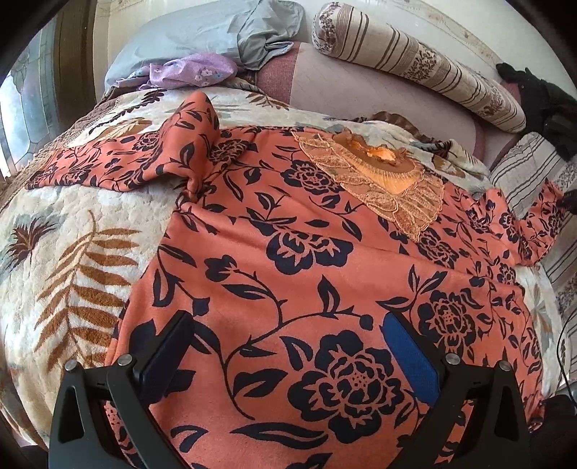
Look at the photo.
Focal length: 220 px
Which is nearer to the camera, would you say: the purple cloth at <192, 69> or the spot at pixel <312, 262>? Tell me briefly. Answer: I'd say the spot at pixel <312, 262>.
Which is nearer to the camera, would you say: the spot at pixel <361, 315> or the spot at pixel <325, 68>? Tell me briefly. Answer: I'd say the spot at pixel <361, 315>.
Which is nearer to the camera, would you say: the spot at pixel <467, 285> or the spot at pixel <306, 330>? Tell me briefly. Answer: I'd say the spot at pixel <306, 330>.
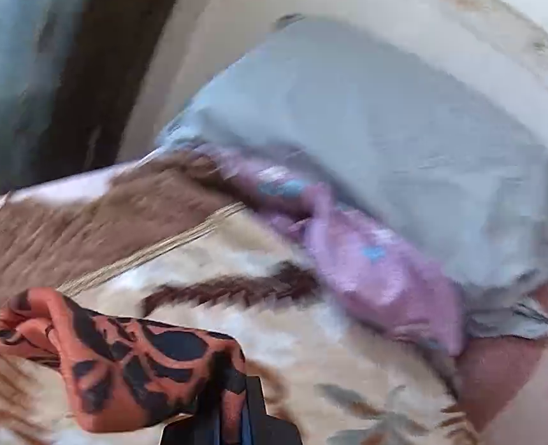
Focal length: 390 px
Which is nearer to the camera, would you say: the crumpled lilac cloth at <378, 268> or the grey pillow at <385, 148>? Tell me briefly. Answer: I'd say the crumpled lilac cloth.
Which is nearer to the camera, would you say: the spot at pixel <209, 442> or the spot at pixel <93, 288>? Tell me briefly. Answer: I'd say the spot at pixel <209, 442>.
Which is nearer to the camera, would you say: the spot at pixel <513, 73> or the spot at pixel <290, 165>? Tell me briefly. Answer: I'd say the spot at pixel <290, 165>.
